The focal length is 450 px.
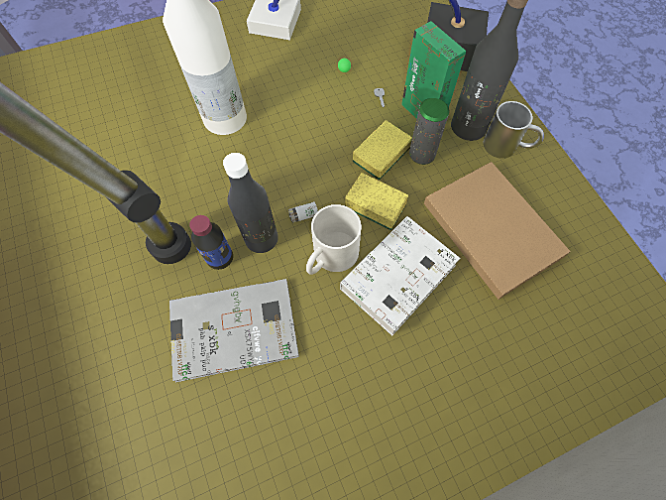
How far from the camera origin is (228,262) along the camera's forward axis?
2.621 ft

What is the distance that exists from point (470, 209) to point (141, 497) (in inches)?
27.26

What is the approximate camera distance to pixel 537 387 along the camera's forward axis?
709 millimetres

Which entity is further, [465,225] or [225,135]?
[225,135]

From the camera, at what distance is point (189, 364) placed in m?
0.723

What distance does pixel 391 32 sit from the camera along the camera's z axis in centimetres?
105.1

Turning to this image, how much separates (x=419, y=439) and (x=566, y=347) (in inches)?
11.51

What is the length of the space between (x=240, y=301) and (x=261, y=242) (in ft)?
0.341

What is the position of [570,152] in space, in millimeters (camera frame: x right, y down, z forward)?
(1041, -427, 1921)

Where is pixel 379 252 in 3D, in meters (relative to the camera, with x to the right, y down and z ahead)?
(0.080, 0.004, 0.777)

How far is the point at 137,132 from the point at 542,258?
2.675 ft

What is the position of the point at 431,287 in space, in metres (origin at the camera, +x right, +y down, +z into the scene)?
(0.166, 0.062, 0.748)

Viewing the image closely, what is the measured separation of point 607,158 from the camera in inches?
75.03

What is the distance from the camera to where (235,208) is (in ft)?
2.257

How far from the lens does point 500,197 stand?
32.60 inches

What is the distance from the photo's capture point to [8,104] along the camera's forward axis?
44.5 cm

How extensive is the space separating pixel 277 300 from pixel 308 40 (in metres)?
0.628

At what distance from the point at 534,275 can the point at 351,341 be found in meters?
0.341

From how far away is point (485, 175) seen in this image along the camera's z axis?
850 mm
